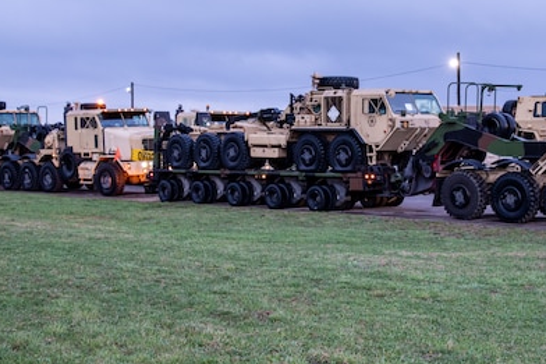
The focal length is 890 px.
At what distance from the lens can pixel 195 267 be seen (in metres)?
11.8

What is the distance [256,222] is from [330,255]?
21.4 feet

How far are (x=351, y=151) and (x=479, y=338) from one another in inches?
578

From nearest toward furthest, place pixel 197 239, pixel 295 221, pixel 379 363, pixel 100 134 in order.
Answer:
pixel 379 363 → pixel 197 239 → pixel 295 221 → pixel 100 134

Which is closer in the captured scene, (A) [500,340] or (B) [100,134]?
(A) [500,340]

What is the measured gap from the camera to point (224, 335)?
7.74 m

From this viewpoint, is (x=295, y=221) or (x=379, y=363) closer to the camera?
(x=379, y=363)

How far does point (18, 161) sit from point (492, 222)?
20.4 m

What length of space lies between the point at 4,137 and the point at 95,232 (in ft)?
69.2

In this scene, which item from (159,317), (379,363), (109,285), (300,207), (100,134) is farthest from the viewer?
(100,134)

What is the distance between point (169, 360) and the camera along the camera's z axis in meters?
6.92

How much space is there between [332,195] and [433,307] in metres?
13.6

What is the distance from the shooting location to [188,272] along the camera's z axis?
11340 millimetres

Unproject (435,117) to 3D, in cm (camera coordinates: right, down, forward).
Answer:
(406, -160, 2196)

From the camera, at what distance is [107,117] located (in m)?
30.5

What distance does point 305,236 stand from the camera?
15.8 m

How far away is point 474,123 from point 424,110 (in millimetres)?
1302

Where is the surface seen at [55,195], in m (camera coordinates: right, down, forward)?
(-6.86, 0.43, 28.98)

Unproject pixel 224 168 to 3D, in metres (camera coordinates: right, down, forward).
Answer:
(-1.32, -0.39, 25.14)

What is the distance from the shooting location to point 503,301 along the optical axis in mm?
8961

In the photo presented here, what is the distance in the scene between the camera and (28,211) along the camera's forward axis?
22.2 meters

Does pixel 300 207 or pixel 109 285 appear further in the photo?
pixel 300 207

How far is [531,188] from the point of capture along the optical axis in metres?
18.3
